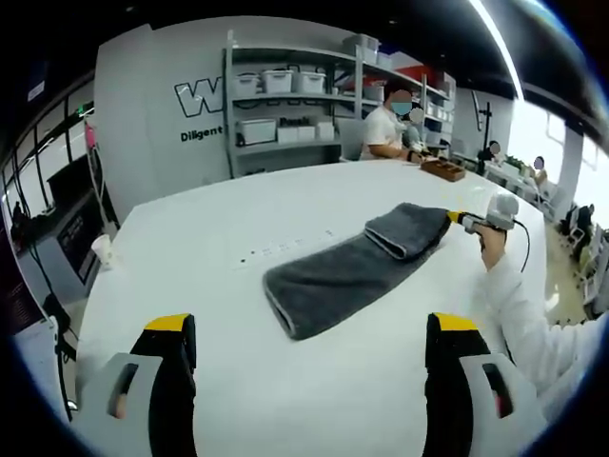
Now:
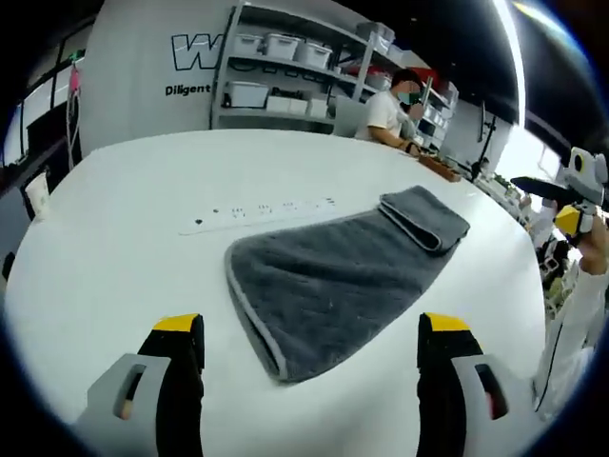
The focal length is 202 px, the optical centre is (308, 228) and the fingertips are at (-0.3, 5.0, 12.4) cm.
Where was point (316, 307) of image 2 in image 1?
[314, 302]
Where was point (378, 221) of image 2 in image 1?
[362, 242]
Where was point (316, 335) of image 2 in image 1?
[313, 315]
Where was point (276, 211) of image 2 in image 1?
[291, 247]
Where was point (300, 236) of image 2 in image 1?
[306, 262]
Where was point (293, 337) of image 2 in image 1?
[300, 316]
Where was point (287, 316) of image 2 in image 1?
[298, 307]
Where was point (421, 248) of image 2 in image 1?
[393, 258]
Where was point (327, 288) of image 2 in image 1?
[322, 291]
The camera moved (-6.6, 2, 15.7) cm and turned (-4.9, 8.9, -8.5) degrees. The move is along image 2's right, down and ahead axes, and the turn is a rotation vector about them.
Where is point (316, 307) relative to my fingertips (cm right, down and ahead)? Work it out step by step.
Same point in image 1: (314, 302)
Lens distortion: small
Without the rotation = (314, 302) rotated by (4.9, -8.9, 8.5) degrees = (273, 281)
Parallax in x = 273 - 316 = -43 px
Pixels from centre = 273 - 308 = -35 px
Depth = (focal length · move right - pixels from centre · move ahead) / parallax = (202 · (-6.6) - (-35) · 15.7) / (-43) = (-1333.2 - (-549.5)) / (-43) = -783.7 / (-43) = 18.2 cm
Right of the camera ≈ 0.7 cm
Down from the camera ≈ 7.5 cm
Offset = (right, down, depth) - fingertips = (0.7, 7.5, 18.2) - (-0.3, 5.0, 12.4) = (1.0, 2.5, 5.8) cm
Would closing now pinch that exact spot? no
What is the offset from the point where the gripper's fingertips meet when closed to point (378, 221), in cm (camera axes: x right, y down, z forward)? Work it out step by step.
Same point in image 1: (362, 242)
Lens distortion: small
Without the rotation = (362, 242) rotated by (4.9, -8.9, 8.5) degrees = (328, 230)
Parallax in x = 328 - 378 = -50 px
Pixels from centre = 328 - 308 = 20 px
Depth = (focal length · move right - pixels from centre · move ahead) / parallax = (202 · (-6.6) - 20 · 15.7) / (-50) = (-1333.2 - 314) / (-50) = -1647.2 / (-50) = 32.9 cm
Right of the camera ≈ 11.8 cm
Down from the camera ≈ -1.2 cm
Offset = (right, down, depth) - fingertips = (11.8, -1.2, 32.9) - (-0.3, 5.0, 12.4) = (12.1, -6.2, 20.5) cm
Would closing now pinch that exact spot? no
